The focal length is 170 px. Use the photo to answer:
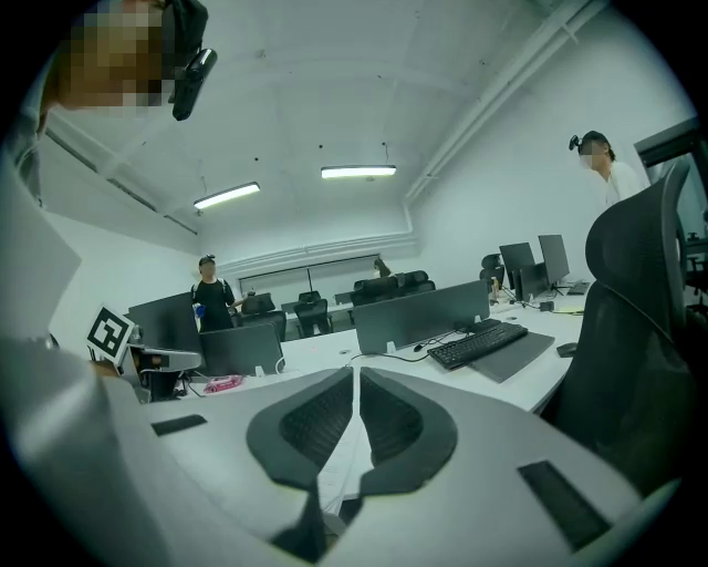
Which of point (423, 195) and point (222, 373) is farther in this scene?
point (423, 195)

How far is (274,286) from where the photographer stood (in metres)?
3.782

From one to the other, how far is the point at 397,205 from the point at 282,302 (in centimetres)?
356.0

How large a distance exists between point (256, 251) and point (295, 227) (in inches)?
40.02

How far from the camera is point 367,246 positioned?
3560 millimetres

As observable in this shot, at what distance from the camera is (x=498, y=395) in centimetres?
31.4

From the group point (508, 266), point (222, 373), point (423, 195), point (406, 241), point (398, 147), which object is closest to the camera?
point (222, 373)

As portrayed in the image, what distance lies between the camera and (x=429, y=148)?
2428 mm

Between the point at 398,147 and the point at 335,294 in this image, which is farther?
the point at 335,294

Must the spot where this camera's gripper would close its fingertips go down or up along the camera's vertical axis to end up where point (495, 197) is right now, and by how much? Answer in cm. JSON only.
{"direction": "up", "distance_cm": 121.3}

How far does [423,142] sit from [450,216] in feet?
4.641

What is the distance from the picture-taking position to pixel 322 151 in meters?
2.323

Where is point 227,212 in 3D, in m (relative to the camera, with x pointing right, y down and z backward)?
(-2.965, -1.683, -3.098)

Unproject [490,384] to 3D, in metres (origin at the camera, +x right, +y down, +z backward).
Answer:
(0.388, 0.288, -0.368)

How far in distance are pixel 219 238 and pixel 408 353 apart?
4402 mm

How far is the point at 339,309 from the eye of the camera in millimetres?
3250

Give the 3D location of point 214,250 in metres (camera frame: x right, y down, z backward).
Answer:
(-3.310, -0.806, -3.158)

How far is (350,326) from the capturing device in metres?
3.399

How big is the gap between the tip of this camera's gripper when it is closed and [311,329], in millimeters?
2679

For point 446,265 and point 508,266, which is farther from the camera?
point 446,265

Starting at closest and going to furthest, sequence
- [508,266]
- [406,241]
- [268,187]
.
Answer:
[508,266] → [268,187] → [406,241]

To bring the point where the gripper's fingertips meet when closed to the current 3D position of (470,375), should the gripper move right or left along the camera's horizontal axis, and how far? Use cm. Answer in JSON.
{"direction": "right", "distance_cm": 37.5}

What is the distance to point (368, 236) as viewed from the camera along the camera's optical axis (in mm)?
3370

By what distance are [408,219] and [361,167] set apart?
1.723m

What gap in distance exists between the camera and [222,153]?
1776mm

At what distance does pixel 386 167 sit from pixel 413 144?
0.825 m

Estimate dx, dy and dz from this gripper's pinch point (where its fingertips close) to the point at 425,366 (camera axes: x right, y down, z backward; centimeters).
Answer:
(27.2, 25.9, -48.4)
